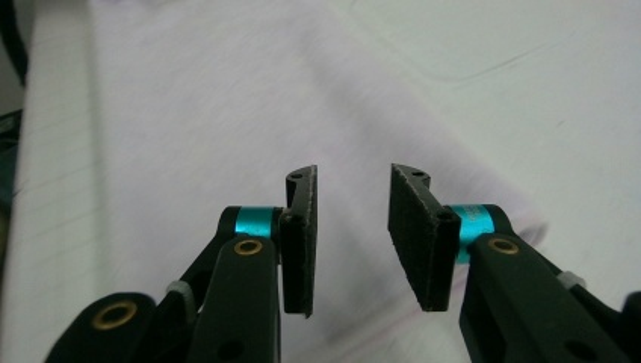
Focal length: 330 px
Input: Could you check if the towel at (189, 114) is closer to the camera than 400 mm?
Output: Yes.
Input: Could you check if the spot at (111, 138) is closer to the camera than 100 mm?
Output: No.
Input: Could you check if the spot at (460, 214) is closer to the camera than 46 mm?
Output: No.
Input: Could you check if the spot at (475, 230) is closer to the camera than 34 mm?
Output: No.
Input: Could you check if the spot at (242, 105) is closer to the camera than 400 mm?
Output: Yes.
